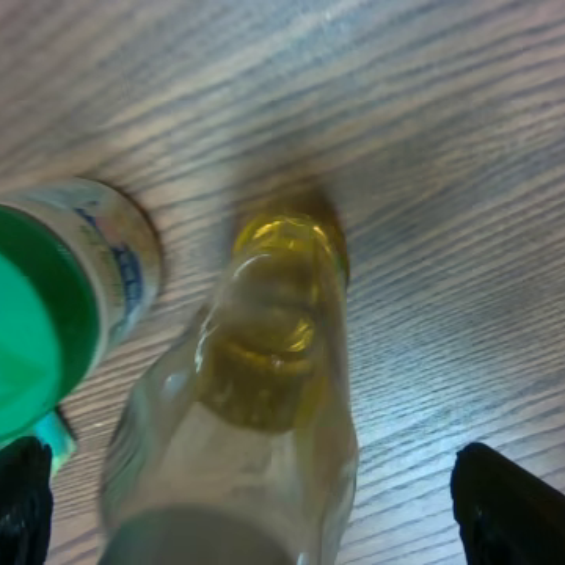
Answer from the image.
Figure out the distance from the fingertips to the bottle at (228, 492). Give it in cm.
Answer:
The straight-line distance between the gripper tips and the bottle at (228, 492) is 2.5cm.
